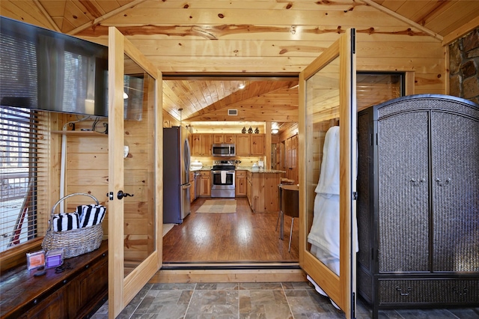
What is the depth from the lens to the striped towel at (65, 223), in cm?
166.6
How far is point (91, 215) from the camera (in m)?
1.799
